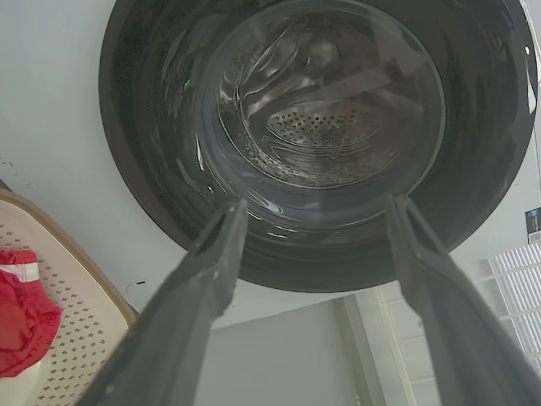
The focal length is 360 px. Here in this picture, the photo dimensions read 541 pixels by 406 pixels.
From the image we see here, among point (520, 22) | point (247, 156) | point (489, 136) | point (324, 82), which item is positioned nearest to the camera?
point (520, 22)

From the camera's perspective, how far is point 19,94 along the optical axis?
47.6cm

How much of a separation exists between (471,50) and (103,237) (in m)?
0.582

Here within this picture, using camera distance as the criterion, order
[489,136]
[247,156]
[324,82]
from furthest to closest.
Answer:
[247,156], [324,82], [489,136]

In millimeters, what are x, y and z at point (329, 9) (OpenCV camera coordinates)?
(63, -212, 374)

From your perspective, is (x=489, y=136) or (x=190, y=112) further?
(x=190, y=112)

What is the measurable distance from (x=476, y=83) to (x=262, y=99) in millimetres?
268

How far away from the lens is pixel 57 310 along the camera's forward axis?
528 millimetres

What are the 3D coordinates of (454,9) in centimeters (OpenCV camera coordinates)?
(18.0, -19.2, 31.9)

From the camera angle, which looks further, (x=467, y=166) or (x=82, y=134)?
(x=82, y=134)

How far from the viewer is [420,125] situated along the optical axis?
434 millimetres

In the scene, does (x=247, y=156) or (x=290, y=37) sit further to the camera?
(x=247, y=156)

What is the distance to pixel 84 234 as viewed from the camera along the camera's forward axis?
608mm

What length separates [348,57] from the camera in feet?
1.387

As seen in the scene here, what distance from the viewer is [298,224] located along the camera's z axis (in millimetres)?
537

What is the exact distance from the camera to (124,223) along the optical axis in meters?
0.581

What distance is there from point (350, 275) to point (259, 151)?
0.755 ft

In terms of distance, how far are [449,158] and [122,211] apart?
0.472 metres

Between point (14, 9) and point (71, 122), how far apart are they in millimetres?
138

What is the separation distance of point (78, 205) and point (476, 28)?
580 millimetres

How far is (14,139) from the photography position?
0.518 metres

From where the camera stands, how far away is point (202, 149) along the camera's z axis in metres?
0.494

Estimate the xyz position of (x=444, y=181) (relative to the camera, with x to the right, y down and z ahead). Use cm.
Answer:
(22.4, -2.7, 43.5)
